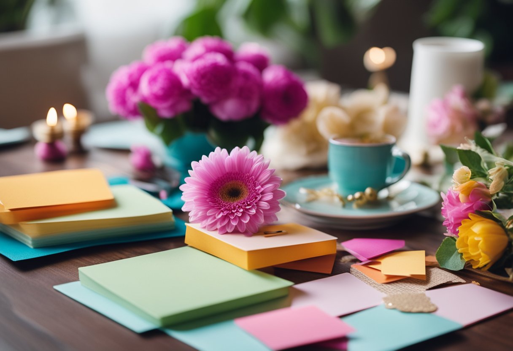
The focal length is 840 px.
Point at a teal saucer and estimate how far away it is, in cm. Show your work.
Location: (364, 215)
Opposite edges: (281, 201), (438, 203)
Size in the image = √((438 − 281)² + (203 − 201)²) = 157 px
Physical size ≈ 15.4 cm
Depth = focal length × physical size / size in the image = 840 × 15.4 / 157 = 82.4 cm
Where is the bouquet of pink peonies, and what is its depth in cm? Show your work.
Location: (206, 92)
Opposite edges: (107, 85), (306, 98)
Size in the image = √((306 − 107)² + (98 − 85)²) = 199 px
Physical size ≈ 22.3 cm
Depth = focal length × physical size / size in the image = 840 × 22.3 / 199 = 94.1 cm
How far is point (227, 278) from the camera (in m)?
0.68
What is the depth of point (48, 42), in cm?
135.7
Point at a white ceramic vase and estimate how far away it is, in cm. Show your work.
Location: (438, 81)
Opposite edges: (403, 147), (461, 38)
Size in the image = √((461 − 403)² + (147 − 38)²) = 123 px
Physical size ≈ 15.6 cm
Depth = focal length × physical size / size in the image = 840 × 15.6 / 123 = 106.5 cm
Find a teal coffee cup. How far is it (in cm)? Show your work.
Location: (365, 163)
Opposite edges: (328, 166), (410, 163)
Size in the image = √((410 − 328)² + (166 − 163)²) = 82 px
Physical size ≈ 8.2 cm
Depth = focal length × physical size / size in the image = 840 × 8.2 / 82 = 84.0 cm
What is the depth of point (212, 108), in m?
0.92
